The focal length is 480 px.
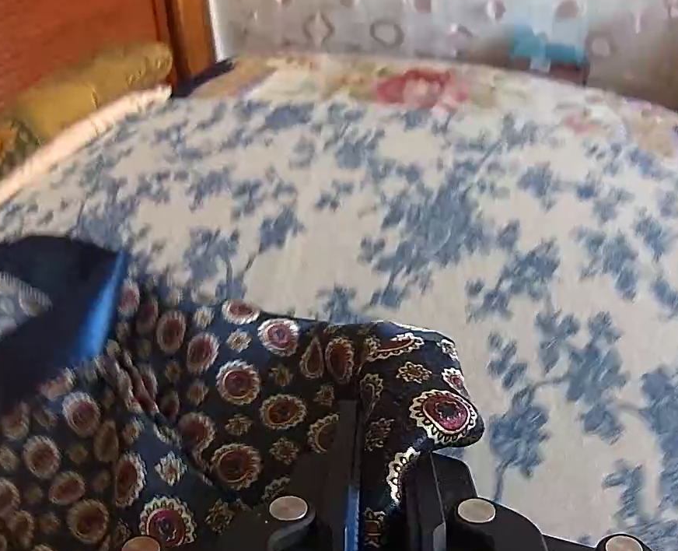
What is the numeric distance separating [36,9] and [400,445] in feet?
3.864

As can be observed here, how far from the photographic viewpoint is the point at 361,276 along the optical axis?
0.236m

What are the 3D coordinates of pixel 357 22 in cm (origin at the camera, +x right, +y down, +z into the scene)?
(6.3, -111.5, 191.1)

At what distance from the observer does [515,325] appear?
20.1cm

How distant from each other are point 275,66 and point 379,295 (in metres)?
1.266

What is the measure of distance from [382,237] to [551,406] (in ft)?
0.425

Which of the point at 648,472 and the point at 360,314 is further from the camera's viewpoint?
the point at 360,314

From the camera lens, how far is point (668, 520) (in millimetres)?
121

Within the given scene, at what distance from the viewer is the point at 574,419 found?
0.528 ft

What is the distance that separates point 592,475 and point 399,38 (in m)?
2.077

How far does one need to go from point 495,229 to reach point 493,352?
0.089 m

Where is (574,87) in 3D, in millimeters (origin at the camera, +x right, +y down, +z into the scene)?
(665, -550, 1186)

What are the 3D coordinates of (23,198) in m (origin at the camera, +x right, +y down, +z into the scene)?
(-0.282, -0.070, 0.356)

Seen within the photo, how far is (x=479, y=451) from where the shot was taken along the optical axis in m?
0.158

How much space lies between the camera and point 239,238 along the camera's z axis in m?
0.270

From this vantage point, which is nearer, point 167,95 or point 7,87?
point 167,95

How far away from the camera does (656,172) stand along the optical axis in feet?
0.982

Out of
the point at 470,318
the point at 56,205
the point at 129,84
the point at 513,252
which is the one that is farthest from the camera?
the point at 129,84

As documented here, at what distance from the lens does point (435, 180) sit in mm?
301

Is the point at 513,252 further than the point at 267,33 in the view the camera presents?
No

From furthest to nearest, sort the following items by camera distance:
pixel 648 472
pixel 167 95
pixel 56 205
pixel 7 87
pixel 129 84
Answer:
1. pixel 7 87
2. pixel 167 95
3. pixel 129 84
4. pixel 56 205
5. pixel 648 472

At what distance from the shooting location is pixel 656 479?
0.439ft

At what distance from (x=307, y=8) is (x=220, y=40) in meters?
0.516
